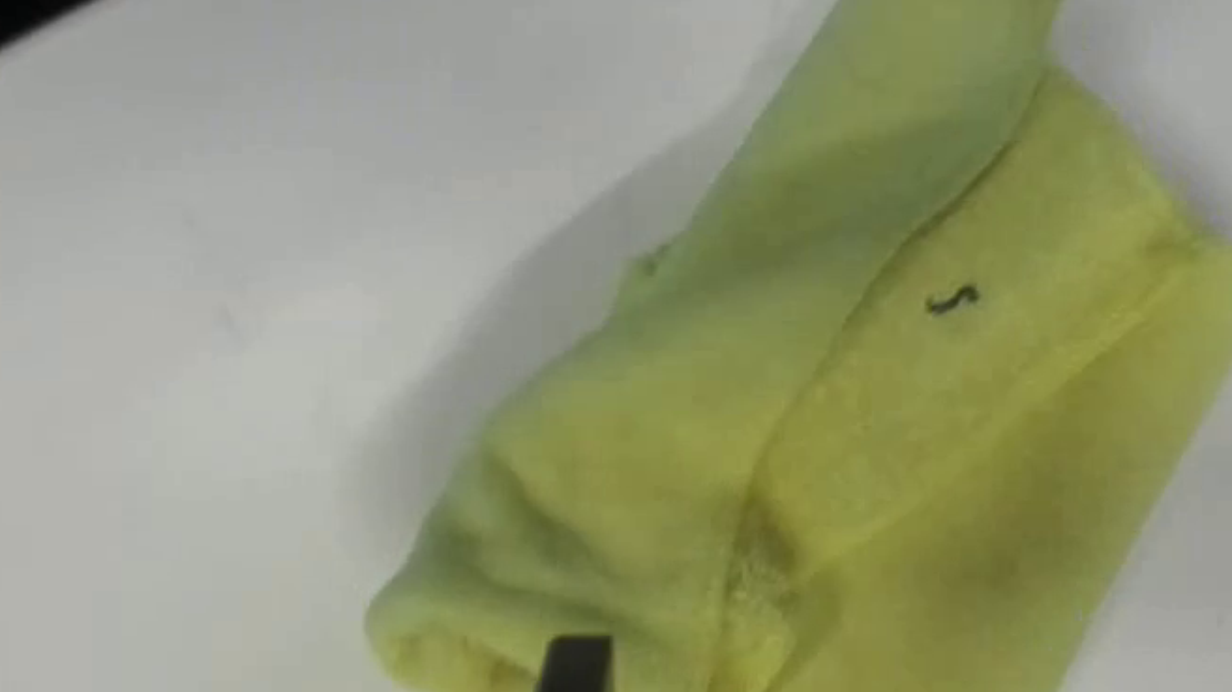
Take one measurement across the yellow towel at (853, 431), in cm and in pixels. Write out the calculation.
True size ≈ 12.7 cm
Endpoints: (637, 262), (1092, 619)
Size in pixels = √((1092 − 637)² + (619 − 262)²) = 578 px
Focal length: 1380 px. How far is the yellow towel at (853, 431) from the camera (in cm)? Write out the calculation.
Distance from the camera = focal length × true size / size in pixels = 1380 × 12.7 / 578 = 30.3 cm
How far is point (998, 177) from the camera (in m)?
0.27
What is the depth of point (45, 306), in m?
0.32
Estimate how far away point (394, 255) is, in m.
0.31
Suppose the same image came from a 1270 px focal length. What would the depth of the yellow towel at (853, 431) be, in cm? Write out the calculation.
Distance from the camera = focal length × true size / size in pixels = 1270 × 12.7 / 578 = 27.9 cm
